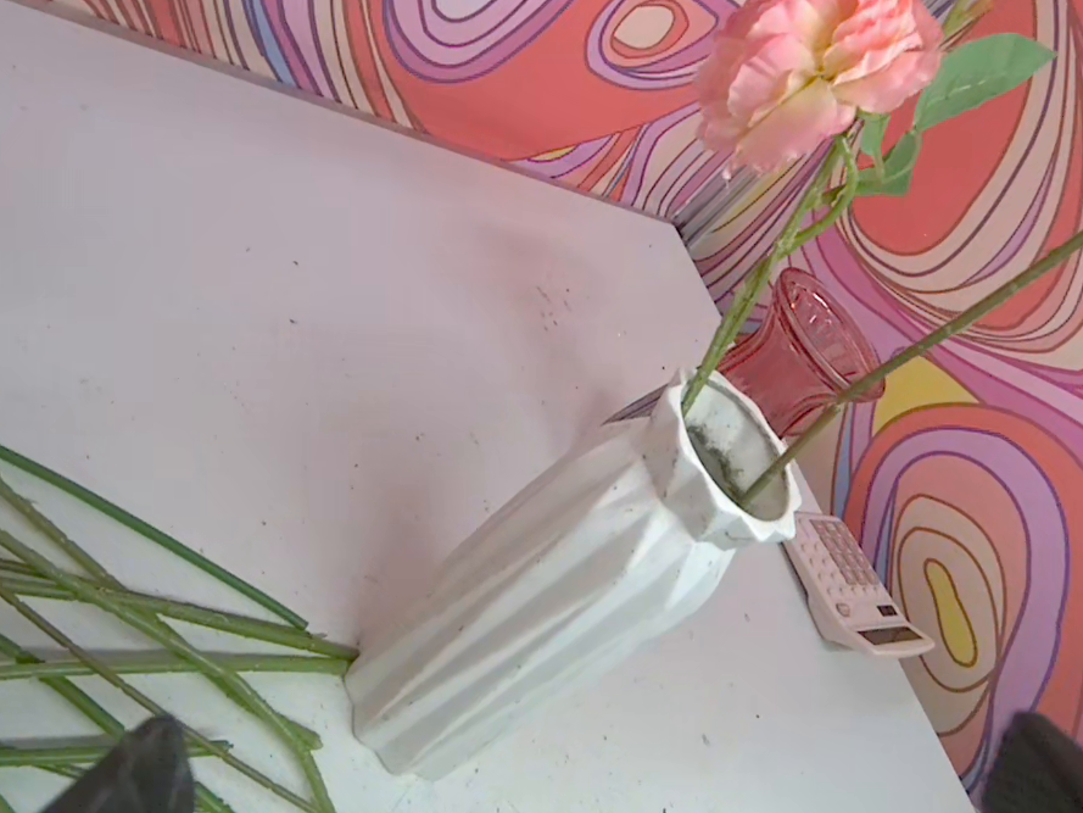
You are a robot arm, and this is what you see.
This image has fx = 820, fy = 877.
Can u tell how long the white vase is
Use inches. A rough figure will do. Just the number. 10
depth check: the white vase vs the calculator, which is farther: calculator
